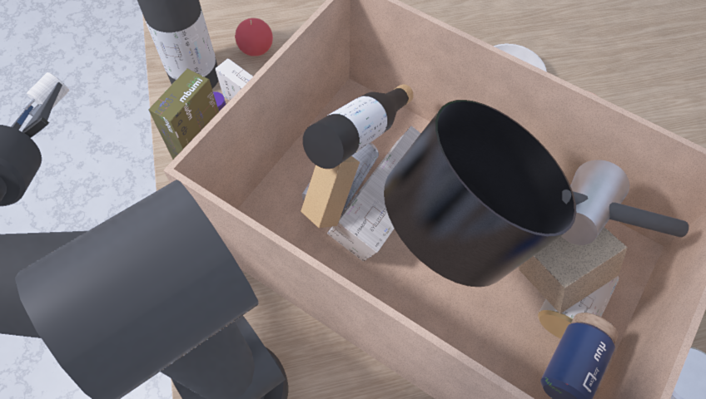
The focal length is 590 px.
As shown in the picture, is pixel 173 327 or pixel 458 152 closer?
pixel 173 327

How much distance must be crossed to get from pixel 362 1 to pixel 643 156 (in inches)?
17.85

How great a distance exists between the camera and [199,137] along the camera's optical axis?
0.727 m

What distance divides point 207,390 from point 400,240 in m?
0.432

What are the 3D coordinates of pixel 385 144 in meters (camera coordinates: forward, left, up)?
(0.985, -0.055, 0.093)

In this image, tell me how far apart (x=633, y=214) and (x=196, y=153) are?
546 mm

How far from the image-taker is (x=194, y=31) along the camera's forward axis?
0.912 meters

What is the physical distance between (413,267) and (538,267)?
0.635 feet

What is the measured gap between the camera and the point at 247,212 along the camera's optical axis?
922mm

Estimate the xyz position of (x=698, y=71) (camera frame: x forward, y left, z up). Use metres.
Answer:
(1.071, -0.632, 0.235)

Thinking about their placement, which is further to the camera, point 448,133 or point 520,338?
point 520,338

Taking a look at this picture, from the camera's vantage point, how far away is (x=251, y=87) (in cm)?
76.6

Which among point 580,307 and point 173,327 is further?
point 580,307

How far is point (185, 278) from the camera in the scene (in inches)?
12.53

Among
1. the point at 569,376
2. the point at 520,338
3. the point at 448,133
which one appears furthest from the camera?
the point at 520,338

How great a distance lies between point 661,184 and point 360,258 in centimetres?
43.4

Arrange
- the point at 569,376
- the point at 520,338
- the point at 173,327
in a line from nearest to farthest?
the point at 173,327, the point at 569,376, the point at 520,338

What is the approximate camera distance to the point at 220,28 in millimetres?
1104

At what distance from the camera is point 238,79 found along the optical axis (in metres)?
0.955

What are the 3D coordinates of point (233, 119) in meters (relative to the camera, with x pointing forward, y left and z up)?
(0.769, 0.157, 0.105)

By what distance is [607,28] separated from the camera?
3.665 ft

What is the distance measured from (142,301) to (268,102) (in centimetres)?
55.3

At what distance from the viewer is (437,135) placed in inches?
24.95
